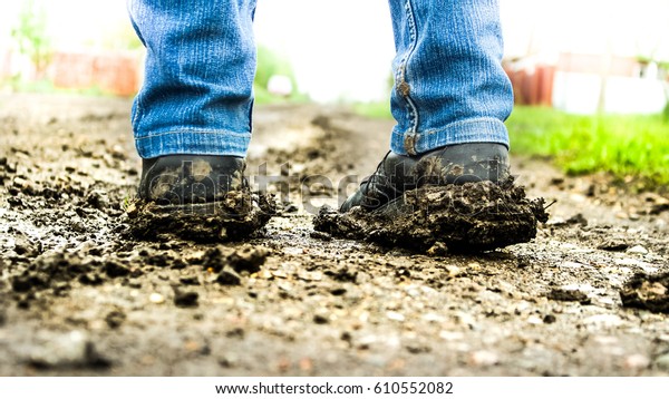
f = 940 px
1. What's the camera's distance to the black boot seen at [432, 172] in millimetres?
878 millimeters
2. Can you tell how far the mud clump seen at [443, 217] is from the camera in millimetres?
851 millimeters
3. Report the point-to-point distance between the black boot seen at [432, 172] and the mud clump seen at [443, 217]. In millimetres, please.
51 millimeters
